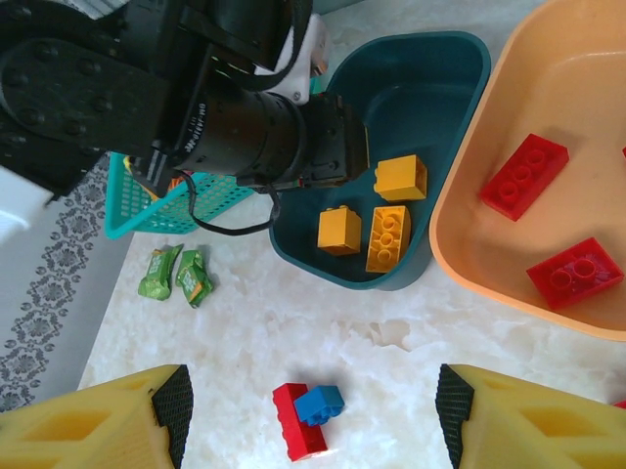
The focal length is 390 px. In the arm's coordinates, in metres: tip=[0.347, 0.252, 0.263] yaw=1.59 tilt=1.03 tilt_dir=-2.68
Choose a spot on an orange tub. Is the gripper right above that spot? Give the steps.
Orange tub: at (577, 117)
Going straight down, the gripper lands at: (512, 403)
Offset right in the image: about 0.095 m
Offset up in the image: about 0.213 m
Image right, in the arm's axes = (cos(yaw), sin(yaw)) = (cos(1.59), sin(1.59)) = (-0.019, 1.000)
Image up, in the arm's axes = (-sin(yaw), cos(yaw)) = (-1.000, -0.019)
Move = offset right * image right + offset up * image up = 0.095 * (-0.019, 1.000) + 0.213 * (-1.000, -0.019) = (-0.215, 0.091) m
Target = tip + move = (0.347, 0.252) + (-0.215, 0.091) = (0.132, 0.343) m
Length of the move = sqrt((-0.215)^2 + 0.091^2) = 0.233 m
Lined up (within 0.02 m)? 0.233 >= 0.02, so no
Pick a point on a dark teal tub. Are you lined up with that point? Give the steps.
Dark teal tub: at (430, 97)
Going straight down, the gripper lands at: (512, 403)
Offset right in the image: about -0.015 m
Offset up in the image: about 0.297 m
Image right, in the arm's axes = (cos(yaw), sin(yaw)) = (cos(1.59), sin(1.59)) = (-0.019, 1.000)
Image up, in the arm's axes = (-sin(yaw), cos(yaw)) = (-1.000, -0.019)
Move = offset right * image right + offset up * image up = -0.015 * (-0.019, 1.000) + 0.297 * (-1.000, -0.019) = (-0.297, -0.021) m
Target = tip + move = (0.347, 0.252) + (-0.297, -0.021) = (0.050, 0.231) m
Length of the move = sqrt((-0.297)^2 + (-0.021)^2) = 0.298 m
Lined up (within 0.02 m)? 0.298 >= 0.02, so no
